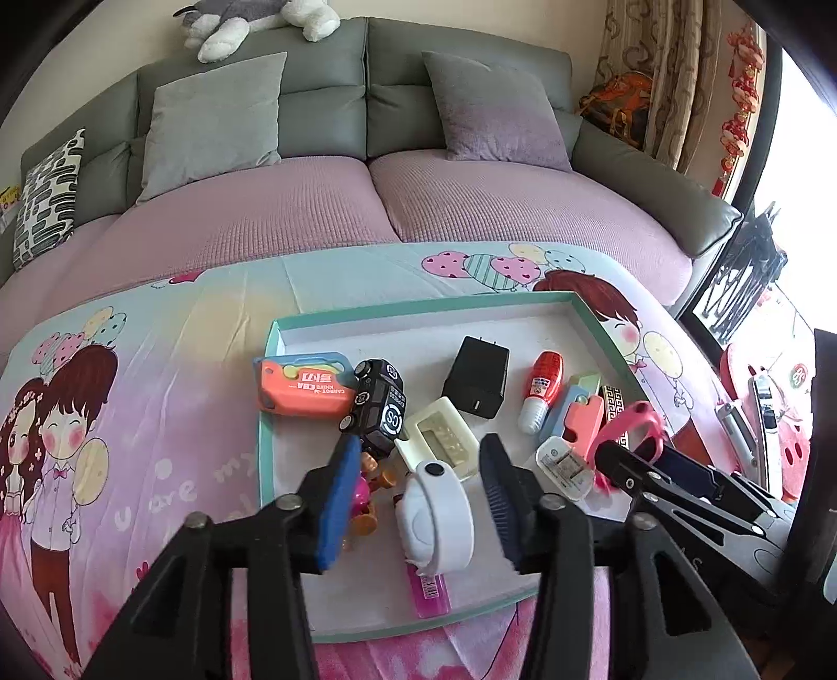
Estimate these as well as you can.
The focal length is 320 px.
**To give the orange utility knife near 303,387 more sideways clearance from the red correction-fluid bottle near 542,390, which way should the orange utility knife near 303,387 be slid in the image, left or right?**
left

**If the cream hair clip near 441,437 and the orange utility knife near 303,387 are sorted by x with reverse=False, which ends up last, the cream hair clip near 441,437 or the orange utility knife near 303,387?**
the cream hair clip

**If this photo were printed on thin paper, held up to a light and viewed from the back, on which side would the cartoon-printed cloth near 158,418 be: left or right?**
right

